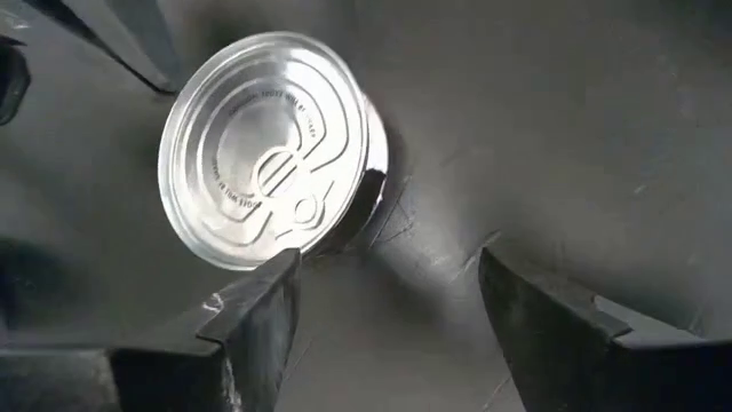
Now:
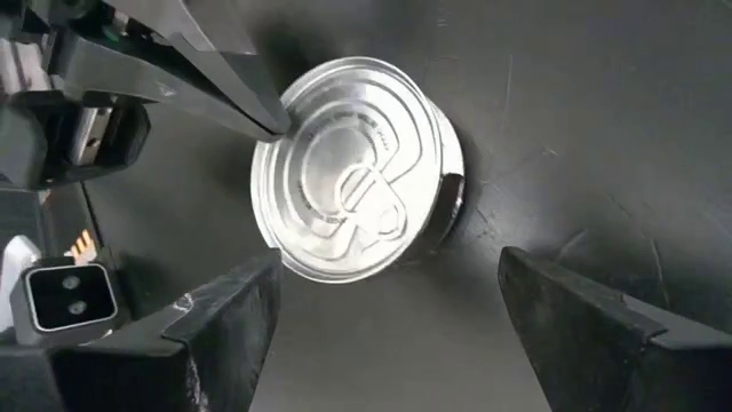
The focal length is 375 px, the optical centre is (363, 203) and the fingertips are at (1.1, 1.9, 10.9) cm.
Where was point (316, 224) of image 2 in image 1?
[228, 206]
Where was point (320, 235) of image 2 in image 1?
[232, 218]
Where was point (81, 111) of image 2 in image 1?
out of view
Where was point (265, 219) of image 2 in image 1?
[172, 195]
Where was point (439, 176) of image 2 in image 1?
[362, 170]
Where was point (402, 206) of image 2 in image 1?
[321, 196]
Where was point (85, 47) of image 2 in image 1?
out of view
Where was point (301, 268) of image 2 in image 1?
[202, 253]
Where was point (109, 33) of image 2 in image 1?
out of view
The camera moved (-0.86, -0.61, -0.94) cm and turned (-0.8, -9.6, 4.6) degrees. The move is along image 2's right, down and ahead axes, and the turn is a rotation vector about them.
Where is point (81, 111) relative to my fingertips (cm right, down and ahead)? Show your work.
Same point in image 1: out of view, so can't triangulate
Depth by eye ≈ 17.1 cm
Right of the camera ≈ -13.0 cm
Down from the camera ≈ -4.3 cm
From the fingertips = (right, down, depth) − fingertips = (-13.0, -4.3, 17.1) − (1.1, 1.9, 10.9) = (-14.1, -6.2, 6.2) cm
Between the fingers? no
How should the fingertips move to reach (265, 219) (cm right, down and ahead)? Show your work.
Same point in image 1: (172, 195)
Lens distortion: small, but the shift is too small to rely on once the turn is undone
Depth by eye ≈ 15.6 cm
Right of the camera = (x − centre x) × depth / focal length = (265 − 363) × 15.6 / 375 = -4.1 cm
Down from the camera = (y − centre y) × depth / focal length = (219 − 203) × 15.6 / 375 = 0.7 cm
From the fingertips = (right, down, depth) − fingertips = (-4.1, 0.7, 15.6) − (1.1, 1.9, 10.9) = (-5.2, -1.2, 4.7) cm
Between the fingers? no
